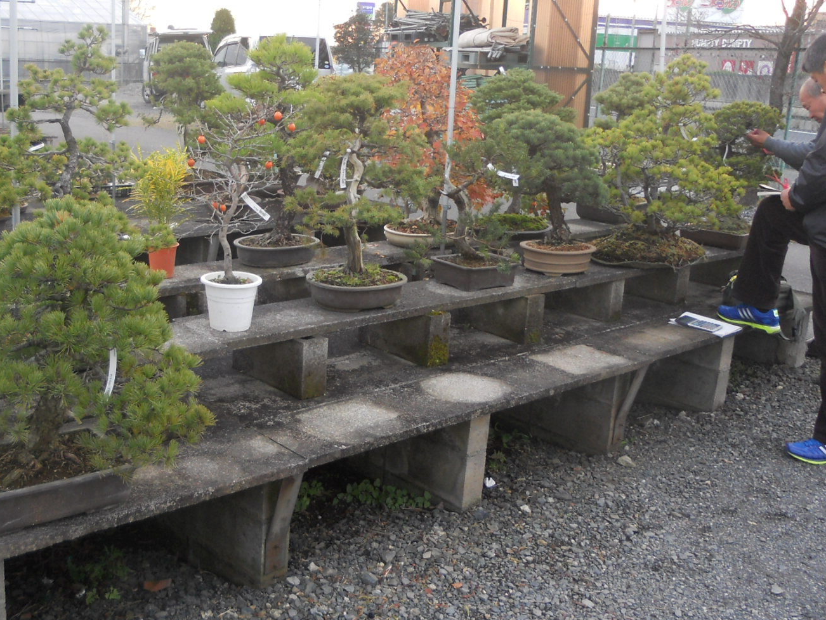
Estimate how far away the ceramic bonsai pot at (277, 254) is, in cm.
425.8
